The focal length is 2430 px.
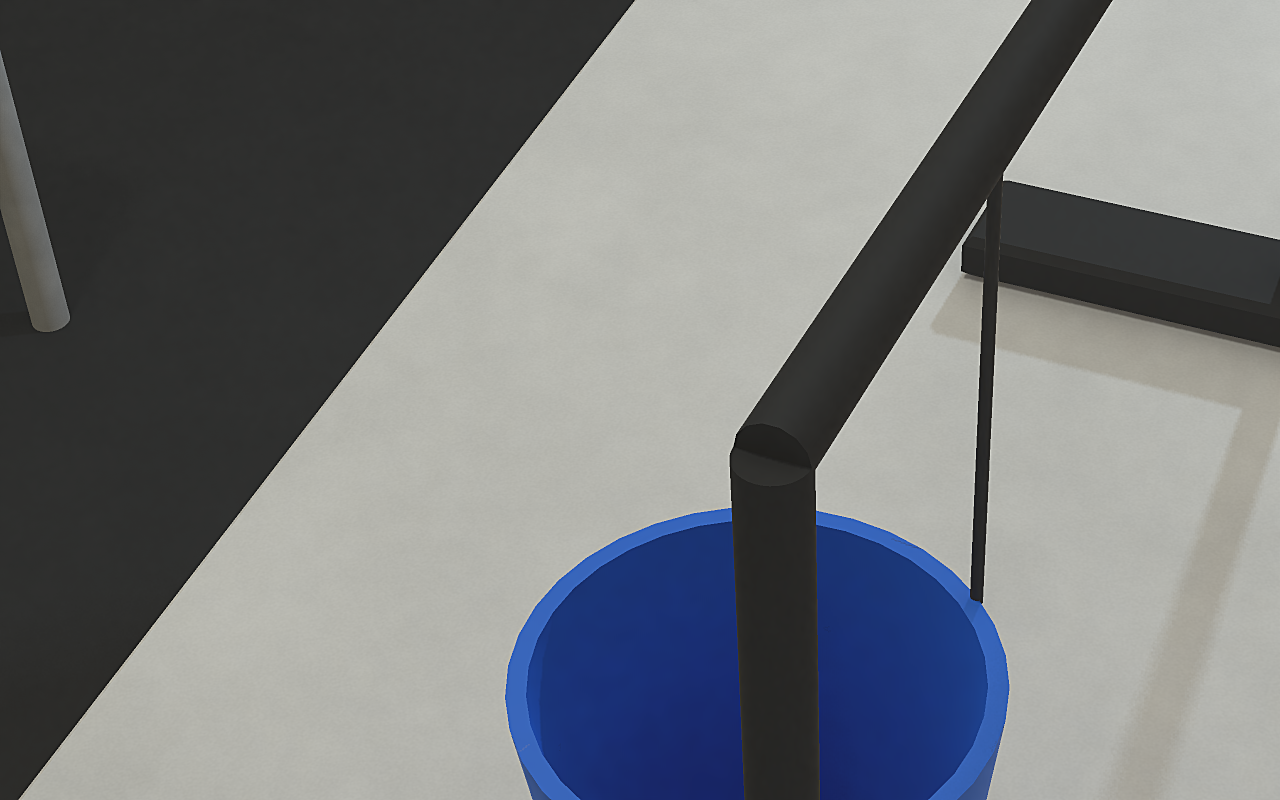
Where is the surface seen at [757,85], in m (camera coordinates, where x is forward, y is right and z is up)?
(0.682, 0.033, 0.088)

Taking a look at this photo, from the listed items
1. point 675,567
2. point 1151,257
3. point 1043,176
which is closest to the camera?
point 675,567

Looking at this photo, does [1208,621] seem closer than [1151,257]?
Yes

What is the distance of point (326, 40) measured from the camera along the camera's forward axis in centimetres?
207.9

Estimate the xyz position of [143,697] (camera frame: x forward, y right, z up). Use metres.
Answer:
(0.513, -0.105, -0.063)

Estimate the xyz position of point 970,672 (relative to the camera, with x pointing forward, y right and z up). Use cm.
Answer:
(35.3, 4.8, -4.0)

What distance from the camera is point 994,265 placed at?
0.315 m

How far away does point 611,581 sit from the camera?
36.7cm

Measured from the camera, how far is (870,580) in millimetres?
369

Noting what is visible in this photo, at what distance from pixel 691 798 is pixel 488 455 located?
0.182m

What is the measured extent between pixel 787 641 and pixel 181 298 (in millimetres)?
1586

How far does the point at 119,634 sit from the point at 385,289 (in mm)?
378

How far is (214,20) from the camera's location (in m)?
2.115

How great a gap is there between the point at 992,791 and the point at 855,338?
0.780 feet

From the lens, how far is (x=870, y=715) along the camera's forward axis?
38.3cm

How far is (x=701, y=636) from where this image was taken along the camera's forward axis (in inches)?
15.00

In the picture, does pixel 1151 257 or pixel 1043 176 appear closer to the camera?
pixel 1151 257

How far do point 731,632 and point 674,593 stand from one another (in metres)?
0.013

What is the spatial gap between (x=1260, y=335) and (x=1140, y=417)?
0.131ft

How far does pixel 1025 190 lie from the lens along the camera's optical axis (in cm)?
61.5

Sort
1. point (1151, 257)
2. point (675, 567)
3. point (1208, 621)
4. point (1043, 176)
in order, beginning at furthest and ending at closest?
point (1043, 176) > point (1151, 257) > point (1208, 621) > point (675, 567)

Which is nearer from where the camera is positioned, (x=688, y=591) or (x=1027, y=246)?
(x=688, y=591)

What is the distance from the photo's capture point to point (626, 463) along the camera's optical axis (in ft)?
1.843
